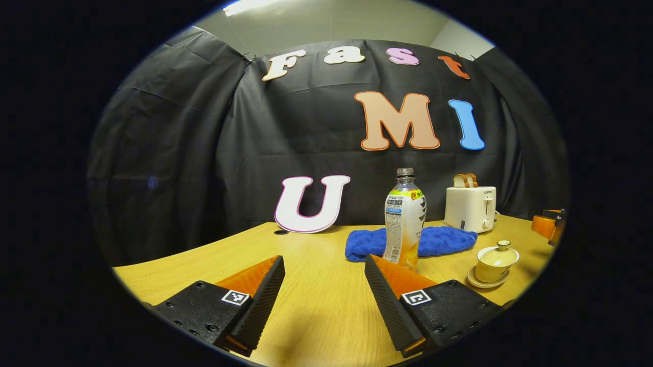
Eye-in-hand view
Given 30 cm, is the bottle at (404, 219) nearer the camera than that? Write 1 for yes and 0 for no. 1
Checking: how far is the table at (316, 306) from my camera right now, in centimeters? 18.1 cm
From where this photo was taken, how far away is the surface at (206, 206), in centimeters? 66.5 cm
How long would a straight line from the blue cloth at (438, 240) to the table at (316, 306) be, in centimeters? 34.1 cm
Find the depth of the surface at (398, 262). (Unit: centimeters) 22.6 cm
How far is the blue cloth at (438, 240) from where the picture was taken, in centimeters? 33.2 cm
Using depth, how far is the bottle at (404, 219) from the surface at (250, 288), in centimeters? 21.7 cm
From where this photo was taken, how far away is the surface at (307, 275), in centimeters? 28.4 cm
